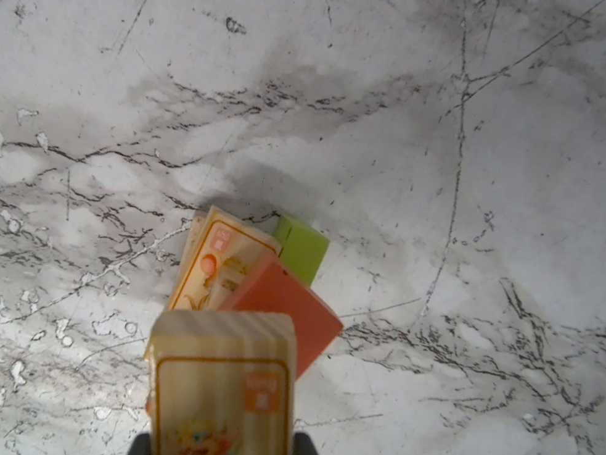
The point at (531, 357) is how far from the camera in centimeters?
21.6 cm
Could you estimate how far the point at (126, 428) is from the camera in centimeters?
18.0 cm
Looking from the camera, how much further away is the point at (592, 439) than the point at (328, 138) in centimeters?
5.0 cm
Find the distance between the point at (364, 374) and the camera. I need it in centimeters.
20.0 cm
